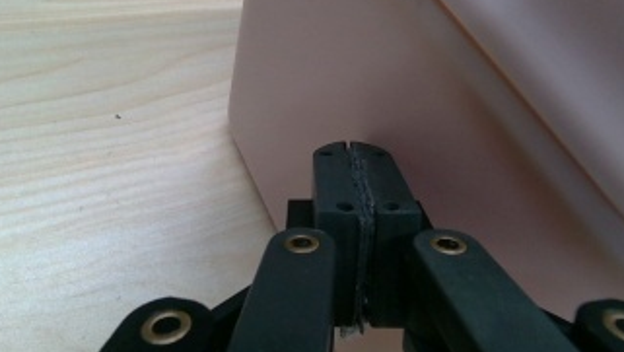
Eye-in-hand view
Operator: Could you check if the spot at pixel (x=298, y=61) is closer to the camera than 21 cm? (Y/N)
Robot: Y.
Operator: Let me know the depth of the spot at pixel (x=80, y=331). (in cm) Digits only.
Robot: 14.3
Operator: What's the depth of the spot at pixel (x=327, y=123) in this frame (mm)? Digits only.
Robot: 128
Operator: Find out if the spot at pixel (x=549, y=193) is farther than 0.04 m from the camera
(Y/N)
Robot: Y.
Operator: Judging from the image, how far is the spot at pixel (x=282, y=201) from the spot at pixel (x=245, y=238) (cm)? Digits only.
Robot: 2.2
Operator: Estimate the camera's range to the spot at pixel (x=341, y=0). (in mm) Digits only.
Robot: 96
